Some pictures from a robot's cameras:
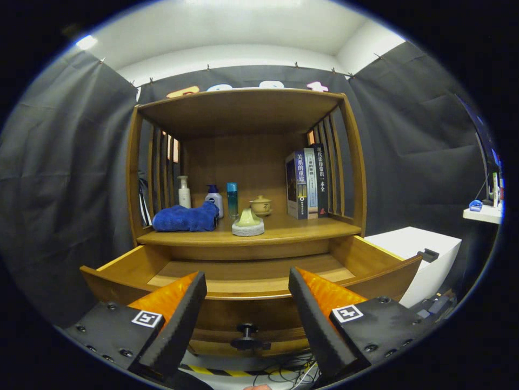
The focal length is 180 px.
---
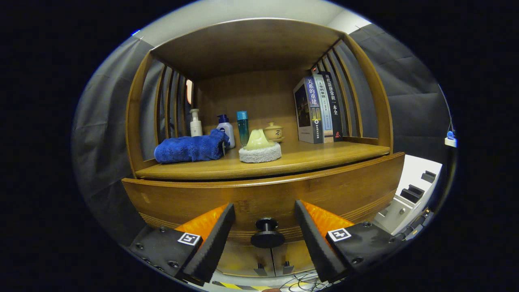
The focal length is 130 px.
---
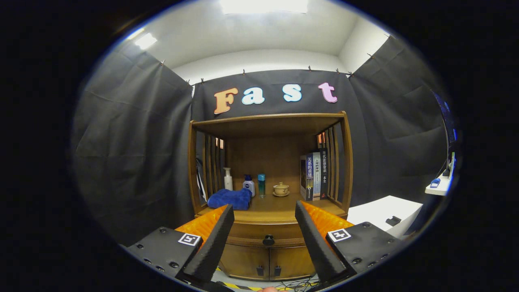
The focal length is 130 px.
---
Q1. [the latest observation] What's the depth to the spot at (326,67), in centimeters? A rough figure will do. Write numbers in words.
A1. one hundred fifty-three centimetres

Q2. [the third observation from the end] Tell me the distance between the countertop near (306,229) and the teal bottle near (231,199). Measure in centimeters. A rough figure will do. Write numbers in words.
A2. thirty-four centimetres

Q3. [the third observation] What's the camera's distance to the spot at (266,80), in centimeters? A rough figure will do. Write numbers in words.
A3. one hundred forty-nine centimetres

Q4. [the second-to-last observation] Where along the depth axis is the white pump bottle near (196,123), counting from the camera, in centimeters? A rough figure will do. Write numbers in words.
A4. forty-seven centimetres

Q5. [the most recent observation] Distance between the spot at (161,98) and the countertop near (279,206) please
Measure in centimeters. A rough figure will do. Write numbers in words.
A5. one hundred forty-seven centimetres

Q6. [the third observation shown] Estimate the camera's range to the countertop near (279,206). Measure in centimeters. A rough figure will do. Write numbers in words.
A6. fifty-five centimetres

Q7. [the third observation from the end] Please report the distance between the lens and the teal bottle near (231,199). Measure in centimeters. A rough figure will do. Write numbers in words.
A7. sixty-seven centimetres

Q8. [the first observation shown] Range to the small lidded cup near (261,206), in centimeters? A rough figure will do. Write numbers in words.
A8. sixty-six centimetres

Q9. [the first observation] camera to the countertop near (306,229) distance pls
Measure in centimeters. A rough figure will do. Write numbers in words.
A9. forty-three centimetres

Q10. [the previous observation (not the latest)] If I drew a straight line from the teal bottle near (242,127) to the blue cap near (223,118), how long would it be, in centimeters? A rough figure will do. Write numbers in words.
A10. nine centimetres

